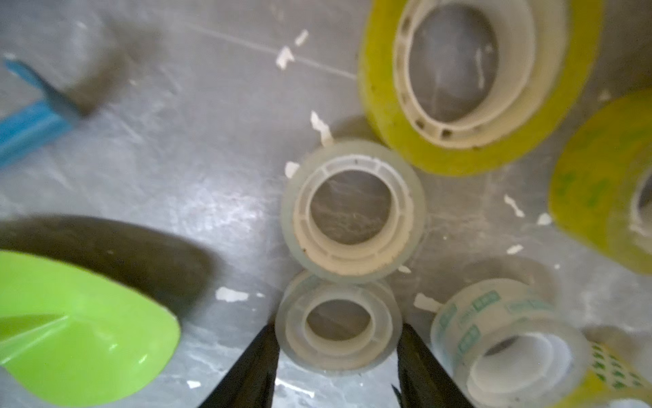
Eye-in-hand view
Viewed through the wrist-mounted camera, the yellow-green tape roll @ (603, 169) is displaced vertically from the gripper's boresight by 7.0 centimeters up.
In the photo, the yellow-green tape roll @ (603, 169) is found to the right of the gripper.
